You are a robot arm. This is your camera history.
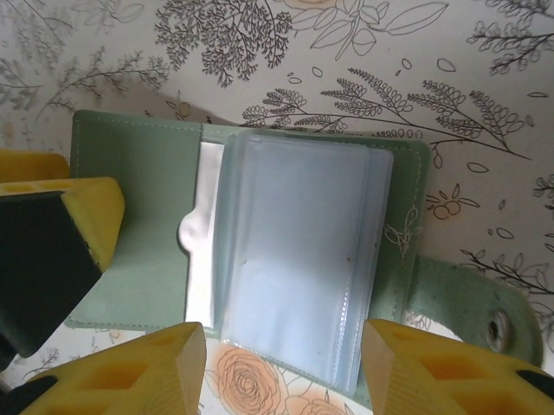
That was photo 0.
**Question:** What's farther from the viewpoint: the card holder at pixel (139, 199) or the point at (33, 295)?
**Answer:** card holder at pixel (139, 199)

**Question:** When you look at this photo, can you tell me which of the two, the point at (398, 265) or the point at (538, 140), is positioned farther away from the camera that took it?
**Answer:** point at (398, 265)

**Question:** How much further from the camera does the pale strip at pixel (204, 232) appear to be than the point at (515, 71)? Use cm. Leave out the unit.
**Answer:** 5.6

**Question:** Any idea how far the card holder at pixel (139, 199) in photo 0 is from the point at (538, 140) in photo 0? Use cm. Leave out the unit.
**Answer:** 15.9

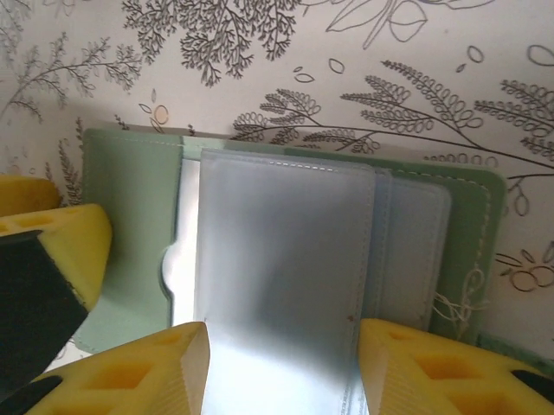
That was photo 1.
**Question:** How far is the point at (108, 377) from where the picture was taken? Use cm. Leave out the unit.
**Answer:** 6.9

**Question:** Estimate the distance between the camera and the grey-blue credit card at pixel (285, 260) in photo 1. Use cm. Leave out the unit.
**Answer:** 10.4

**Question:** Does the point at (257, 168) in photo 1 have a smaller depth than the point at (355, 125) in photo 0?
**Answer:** yes

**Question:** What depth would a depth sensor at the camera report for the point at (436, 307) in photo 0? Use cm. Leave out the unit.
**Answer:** 12.1

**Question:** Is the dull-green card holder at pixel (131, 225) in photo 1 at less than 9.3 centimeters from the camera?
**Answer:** no

